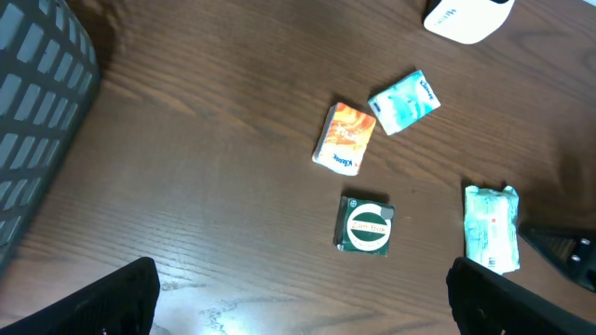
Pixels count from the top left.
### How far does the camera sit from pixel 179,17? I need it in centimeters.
34.0 centimeters.

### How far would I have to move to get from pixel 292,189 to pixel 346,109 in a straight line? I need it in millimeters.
113 millimeters.

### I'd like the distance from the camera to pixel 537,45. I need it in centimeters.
45.4 centimeters.

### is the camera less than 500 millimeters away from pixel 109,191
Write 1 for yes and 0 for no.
1

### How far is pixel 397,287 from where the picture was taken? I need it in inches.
15.4 inches.

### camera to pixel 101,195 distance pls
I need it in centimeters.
31.8 centimeters.

